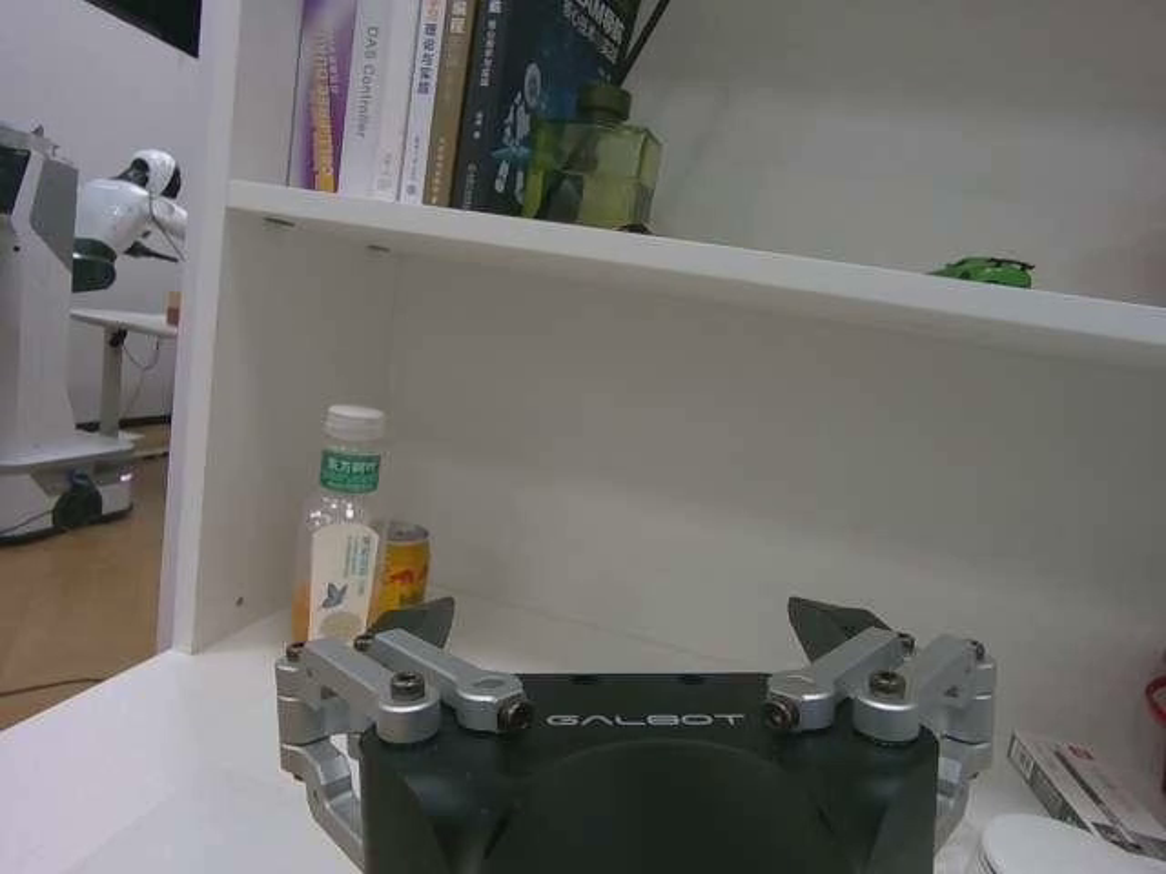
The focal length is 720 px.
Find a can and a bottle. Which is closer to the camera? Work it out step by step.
Can: pixel (407, 541), depth ~ 59.4 cm
Bottle: pixel (337, 556), depth ~ 49.7 cm
Compare the depths: 49.7 < 59.4
Closer to the camera: bottle
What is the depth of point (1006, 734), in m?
0.62
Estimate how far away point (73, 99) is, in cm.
355.1
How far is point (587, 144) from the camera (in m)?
0.53
